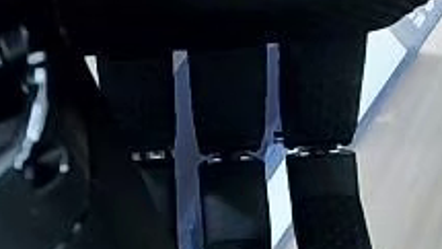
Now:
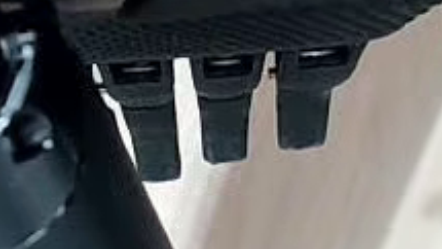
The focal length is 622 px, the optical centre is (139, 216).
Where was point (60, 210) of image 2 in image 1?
moved
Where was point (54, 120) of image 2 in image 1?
on the gripper
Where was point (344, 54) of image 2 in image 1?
on the gripper
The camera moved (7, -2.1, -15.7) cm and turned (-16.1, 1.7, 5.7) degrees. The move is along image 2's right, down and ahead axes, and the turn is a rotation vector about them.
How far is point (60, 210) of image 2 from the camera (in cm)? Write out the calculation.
In image 1: it moved, so can't triangulate
Depth ≈ 6.4 cm
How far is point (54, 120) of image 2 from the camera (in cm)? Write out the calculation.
In image 1: it moves with the camera, so can't triangulate
Depth ≈ 6.2 cm
